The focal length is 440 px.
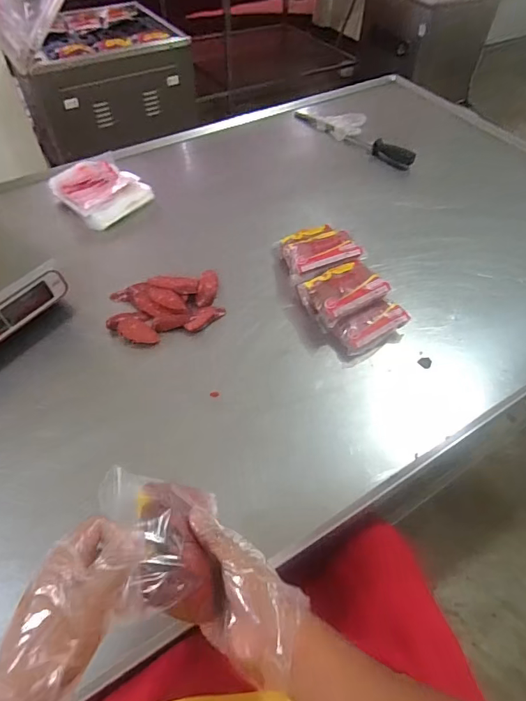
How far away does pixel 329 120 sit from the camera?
49.68 inches

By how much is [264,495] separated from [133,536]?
0.30 m

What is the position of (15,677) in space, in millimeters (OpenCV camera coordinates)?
(-180, 237, 322)

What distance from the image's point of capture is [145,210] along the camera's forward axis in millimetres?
1077

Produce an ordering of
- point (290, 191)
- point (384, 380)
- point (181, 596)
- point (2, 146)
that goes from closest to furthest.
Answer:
point (181, 596) → point (384, 380) → point (290, 191) → point (2, 146)

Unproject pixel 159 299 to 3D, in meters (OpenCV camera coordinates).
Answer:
(-0.198, -0.099, 0.852)

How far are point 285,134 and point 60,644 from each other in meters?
1.35

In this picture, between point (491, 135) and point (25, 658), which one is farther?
point (491, 135)

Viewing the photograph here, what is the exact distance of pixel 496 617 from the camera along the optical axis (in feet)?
4.15

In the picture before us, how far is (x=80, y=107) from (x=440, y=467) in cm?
187.5

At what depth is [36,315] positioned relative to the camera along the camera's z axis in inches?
31.94

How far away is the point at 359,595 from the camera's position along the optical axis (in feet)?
1.88

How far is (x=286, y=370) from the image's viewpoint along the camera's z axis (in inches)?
31.18

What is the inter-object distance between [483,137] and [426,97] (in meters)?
0.26

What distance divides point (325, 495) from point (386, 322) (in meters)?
0.33

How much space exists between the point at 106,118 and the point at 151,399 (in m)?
1.51

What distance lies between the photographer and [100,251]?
1010 millimetres

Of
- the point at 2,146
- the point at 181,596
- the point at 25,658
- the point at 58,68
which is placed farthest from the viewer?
the point at 2,146

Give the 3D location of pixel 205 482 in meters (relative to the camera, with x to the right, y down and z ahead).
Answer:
(-0.091, 0.207, 0.695)

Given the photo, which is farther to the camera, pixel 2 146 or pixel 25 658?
pixel 2 146

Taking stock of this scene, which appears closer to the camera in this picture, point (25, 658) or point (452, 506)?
point (25, 658)

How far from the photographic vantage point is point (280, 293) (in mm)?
905

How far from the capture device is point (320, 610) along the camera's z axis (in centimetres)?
58.0
